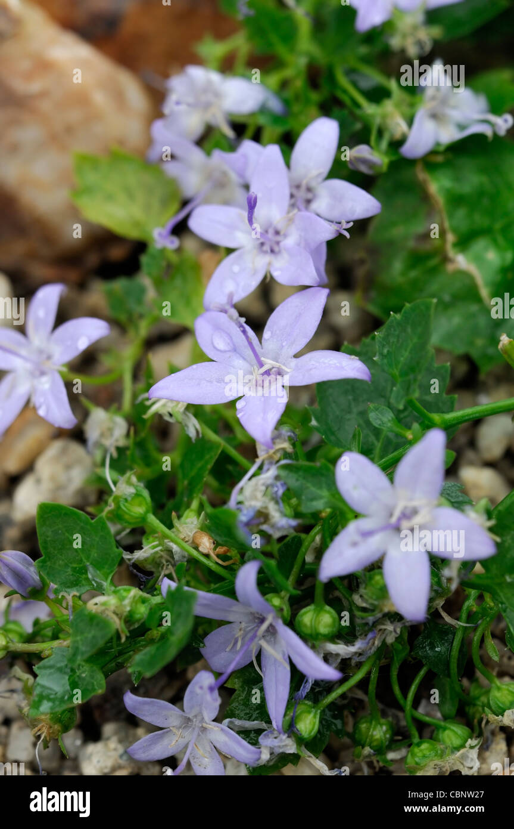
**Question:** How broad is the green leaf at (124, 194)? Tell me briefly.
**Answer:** Approximately 0.020 meters.

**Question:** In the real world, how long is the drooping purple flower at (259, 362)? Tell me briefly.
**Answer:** Around 0.028 meters long.

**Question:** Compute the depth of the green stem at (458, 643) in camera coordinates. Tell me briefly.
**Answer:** It's 0.159 meters away.

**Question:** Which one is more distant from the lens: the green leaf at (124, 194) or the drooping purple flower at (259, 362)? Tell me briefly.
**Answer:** The green leaf is more distant.

